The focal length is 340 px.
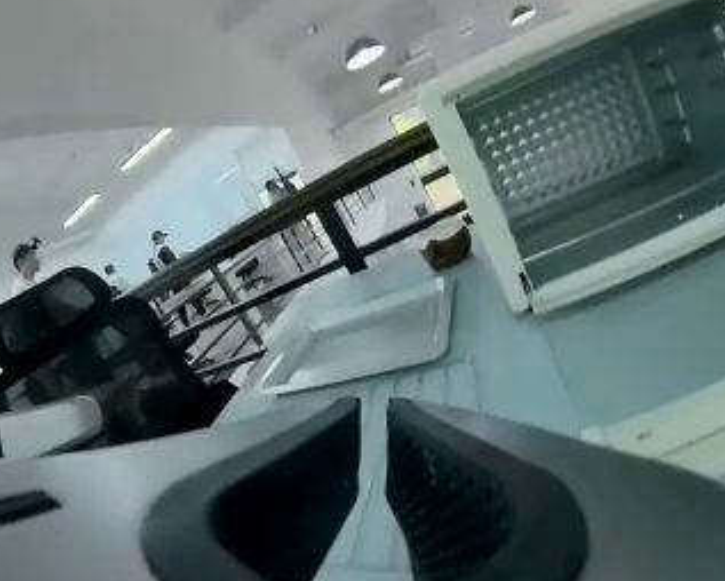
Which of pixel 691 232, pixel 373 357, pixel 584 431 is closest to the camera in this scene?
pixel 584 431

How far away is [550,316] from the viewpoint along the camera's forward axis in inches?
14.03

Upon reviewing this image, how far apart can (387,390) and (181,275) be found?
952 mm

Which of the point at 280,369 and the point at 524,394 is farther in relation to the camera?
the point at 280,369

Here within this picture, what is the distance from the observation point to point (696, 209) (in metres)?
0.288

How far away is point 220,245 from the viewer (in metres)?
1.014

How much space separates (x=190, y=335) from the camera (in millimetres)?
1222

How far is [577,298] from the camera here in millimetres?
323

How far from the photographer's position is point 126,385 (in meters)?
0.811

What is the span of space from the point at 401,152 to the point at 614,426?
2.442 ft

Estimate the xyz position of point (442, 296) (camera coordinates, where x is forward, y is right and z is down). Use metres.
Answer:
(0.512, 0.119, 0.010)

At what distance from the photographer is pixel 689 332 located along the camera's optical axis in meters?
0.224

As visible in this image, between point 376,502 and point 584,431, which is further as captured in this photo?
point 376,502

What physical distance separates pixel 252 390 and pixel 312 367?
0.393ft

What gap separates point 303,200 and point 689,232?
831 millimetres

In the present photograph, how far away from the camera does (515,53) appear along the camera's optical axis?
238 millimetres

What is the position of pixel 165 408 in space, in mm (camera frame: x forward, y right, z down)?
(842, -511, 321)

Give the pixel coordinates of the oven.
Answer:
(627,152)
